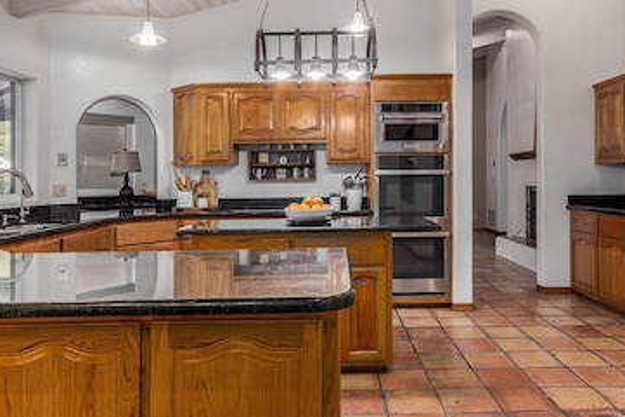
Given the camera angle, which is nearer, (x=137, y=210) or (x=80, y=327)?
(x=80, y=327)

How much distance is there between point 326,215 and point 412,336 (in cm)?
127

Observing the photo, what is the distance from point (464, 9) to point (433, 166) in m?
1.43

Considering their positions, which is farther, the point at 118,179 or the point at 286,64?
the point at 118,179

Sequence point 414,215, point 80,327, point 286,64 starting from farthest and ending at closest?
point 414,215 → point 286,64 → point 80,327

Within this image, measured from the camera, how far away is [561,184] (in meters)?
5.61

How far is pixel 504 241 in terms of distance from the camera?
8.05 metres

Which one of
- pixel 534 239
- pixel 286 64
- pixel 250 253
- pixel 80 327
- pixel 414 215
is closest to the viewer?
pixel 80 327

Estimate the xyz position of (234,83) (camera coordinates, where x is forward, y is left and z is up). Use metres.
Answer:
(5.77, 0.78, 1.27)

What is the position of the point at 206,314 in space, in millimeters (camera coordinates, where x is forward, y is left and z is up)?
(1503, 271, -272)

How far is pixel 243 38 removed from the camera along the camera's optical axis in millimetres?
6039

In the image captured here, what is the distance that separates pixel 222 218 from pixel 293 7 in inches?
93.7

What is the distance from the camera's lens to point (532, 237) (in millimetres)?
7163

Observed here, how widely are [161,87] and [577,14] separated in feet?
14.2

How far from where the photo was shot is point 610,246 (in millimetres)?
4767

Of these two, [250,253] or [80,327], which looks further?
[250,253]

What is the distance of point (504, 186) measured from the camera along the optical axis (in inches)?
391

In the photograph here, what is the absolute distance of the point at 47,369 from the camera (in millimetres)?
1540

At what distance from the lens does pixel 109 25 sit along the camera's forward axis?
5.83 m

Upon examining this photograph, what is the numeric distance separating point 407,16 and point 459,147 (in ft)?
5.39

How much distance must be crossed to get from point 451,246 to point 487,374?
189 cm

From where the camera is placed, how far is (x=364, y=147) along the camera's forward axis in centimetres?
564

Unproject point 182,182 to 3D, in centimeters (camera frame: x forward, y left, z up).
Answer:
(600, 134, 28)
